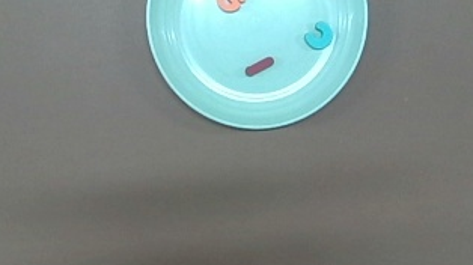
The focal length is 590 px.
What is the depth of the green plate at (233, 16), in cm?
52.8
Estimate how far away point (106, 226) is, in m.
0.575
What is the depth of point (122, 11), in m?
0.542
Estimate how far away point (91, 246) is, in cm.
57.8
